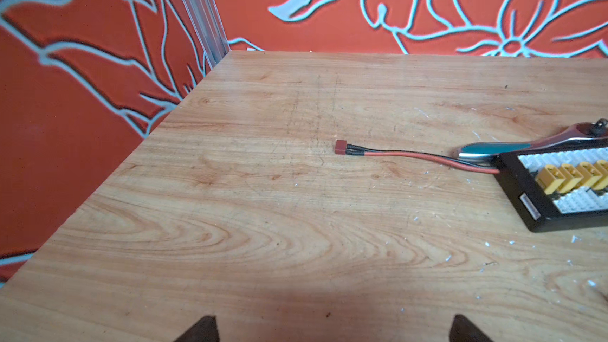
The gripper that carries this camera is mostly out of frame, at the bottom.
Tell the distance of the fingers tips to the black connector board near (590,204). 210 mm
